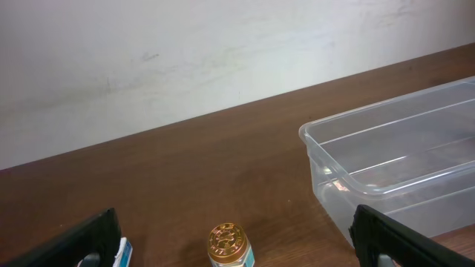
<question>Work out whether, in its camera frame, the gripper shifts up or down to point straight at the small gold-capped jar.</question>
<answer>down</answer>
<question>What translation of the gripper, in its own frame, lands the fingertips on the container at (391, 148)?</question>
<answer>0.216 m to the right; 0.095 m down; 0.225 m forward</answer>
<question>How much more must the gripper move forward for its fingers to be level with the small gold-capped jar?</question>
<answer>0.077 m</answer>
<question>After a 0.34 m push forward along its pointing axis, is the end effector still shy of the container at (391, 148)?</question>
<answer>no</answer>
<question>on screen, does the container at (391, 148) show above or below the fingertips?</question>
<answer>above</answer>
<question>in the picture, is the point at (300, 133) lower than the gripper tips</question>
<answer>no</answer>
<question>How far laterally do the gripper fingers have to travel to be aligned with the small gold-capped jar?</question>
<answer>0.007 m to the left</answer>
